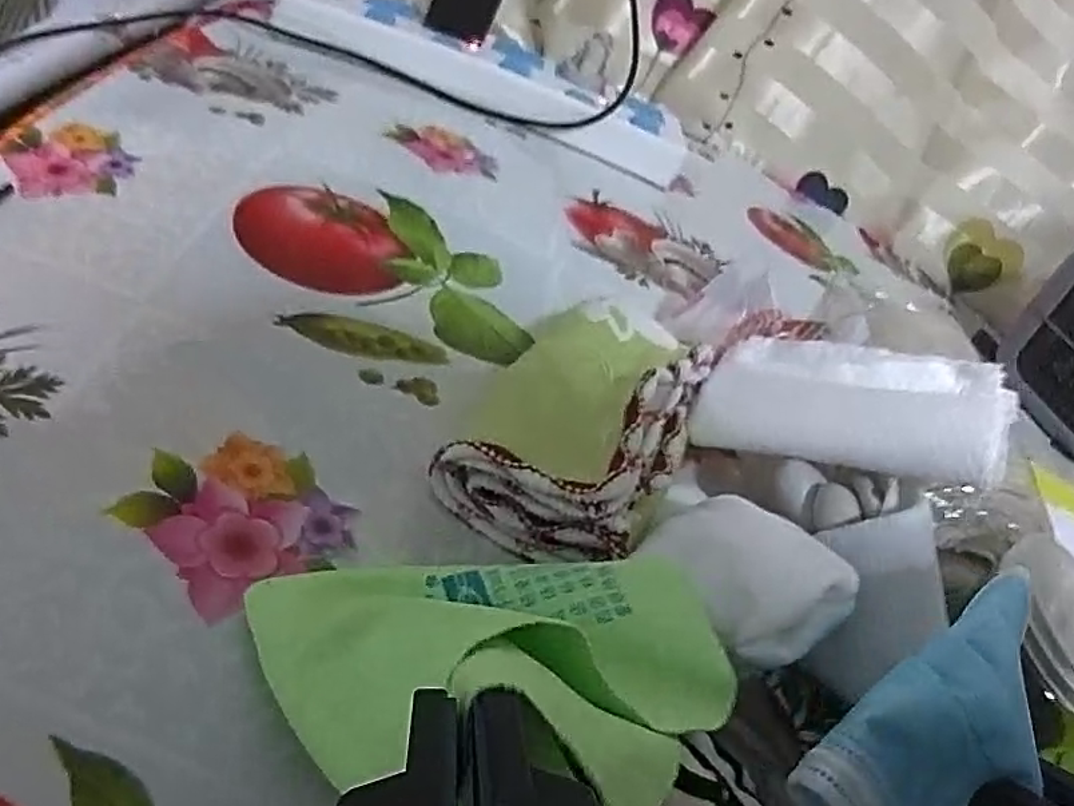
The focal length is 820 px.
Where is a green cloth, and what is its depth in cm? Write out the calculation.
Location: (555, 407)
Opposite edges: (514, 361), (623, 424)
Apparent size = √((623 - 514)² + (424 - 361)²) = 126 px
True size ≈ 3.6 cm
Distance from the camera = focal length × true size / apparent size = 820 × 3.6 / 126 = 23.4 cm
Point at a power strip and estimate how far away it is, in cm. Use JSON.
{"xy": [502, 75], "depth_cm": 42.5}
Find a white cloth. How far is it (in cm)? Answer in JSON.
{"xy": [770, 588], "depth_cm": 19.1}
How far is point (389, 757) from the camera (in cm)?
14.7
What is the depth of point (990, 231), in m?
0.551
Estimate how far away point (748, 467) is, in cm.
24.9
